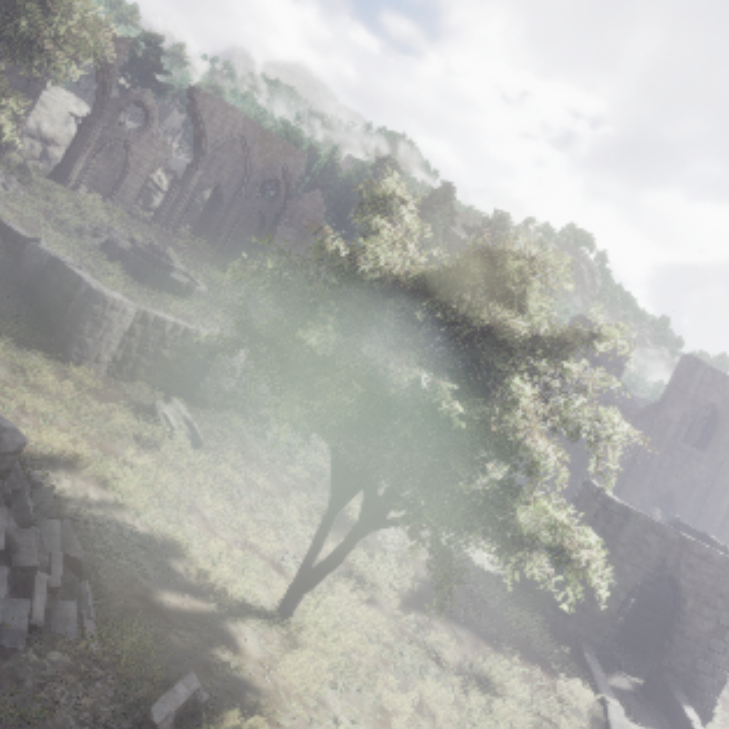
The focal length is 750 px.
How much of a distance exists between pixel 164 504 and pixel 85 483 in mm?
2192

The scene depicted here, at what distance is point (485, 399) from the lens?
15.8 m

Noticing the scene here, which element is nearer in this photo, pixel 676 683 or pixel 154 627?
pixel 154 627

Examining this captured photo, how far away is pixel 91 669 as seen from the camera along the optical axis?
1258cm

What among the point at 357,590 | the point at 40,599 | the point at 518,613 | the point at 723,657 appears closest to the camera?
the point at 40,599

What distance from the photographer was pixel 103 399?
22.8 metres

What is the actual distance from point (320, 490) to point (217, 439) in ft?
12.4

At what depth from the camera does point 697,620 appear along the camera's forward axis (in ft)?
79.3

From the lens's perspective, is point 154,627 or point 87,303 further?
point 87,303

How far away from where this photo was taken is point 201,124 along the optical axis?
50.7 m

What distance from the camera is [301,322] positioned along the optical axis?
15.9 metres

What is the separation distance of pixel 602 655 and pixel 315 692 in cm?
1334

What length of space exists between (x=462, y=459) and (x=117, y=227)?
34611 millimetres

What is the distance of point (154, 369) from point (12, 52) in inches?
403

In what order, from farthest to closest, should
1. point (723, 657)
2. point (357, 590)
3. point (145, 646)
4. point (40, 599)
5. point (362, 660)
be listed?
point (723, 657) > point (357, 590) > point (362, 660) > point (145, 646) > point (40, 599)

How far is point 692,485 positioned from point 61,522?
3854 centimetres

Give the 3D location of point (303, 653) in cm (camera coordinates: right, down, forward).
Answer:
(-112, 574, 1575)

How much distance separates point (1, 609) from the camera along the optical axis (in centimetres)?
1222

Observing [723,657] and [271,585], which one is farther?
[723,657]

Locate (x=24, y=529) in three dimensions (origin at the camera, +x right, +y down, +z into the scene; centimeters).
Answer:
(-573, 276, 1367)

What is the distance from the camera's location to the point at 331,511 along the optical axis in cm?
1699

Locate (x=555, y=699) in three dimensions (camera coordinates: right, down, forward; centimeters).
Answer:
(494, 842, 1928)

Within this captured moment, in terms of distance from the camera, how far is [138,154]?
48.5 meters
